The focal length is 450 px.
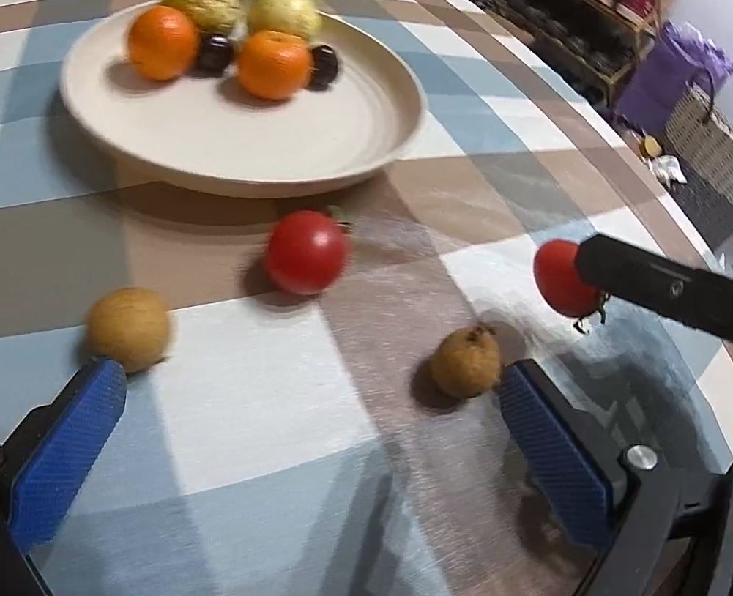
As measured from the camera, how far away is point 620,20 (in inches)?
43.97

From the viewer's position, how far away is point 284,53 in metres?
0.21

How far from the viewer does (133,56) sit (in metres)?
0.19

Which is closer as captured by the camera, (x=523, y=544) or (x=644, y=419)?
(x=523, y=544)

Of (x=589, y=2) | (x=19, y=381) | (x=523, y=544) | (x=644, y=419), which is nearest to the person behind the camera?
(x=19, y=381)

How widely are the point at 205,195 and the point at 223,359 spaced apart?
78 mm

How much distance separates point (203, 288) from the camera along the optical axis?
0.525ft

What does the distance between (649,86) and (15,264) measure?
1.56 metres

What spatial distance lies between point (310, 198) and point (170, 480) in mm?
135

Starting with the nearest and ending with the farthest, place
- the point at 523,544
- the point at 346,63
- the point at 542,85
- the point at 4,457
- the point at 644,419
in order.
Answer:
the point at 4,457
the point at 523,544
the point at 644,419
the point at 346,63
the point at 542,85

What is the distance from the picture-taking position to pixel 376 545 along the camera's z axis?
0.13 meters

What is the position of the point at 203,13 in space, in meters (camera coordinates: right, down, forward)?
(-0.092, -0.163, 0.210)

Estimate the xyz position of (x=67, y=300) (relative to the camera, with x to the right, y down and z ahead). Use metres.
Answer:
(-0.107, 0.005, 0.137)

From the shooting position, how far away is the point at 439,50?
0.35 m

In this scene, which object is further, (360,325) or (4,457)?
(360,325)

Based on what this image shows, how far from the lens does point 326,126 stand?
231 mm

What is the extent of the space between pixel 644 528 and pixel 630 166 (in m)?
0.38

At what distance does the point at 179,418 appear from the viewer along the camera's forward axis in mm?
132

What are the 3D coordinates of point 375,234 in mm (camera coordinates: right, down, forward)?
(4, -28, 202)

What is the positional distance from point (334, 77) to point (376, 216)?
0.335 feet

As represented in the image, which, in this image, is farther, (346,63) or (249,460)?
(346,63)

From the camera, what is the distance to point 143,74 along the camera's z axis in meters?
0.21

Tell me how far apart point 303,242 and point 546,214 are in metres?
0.17
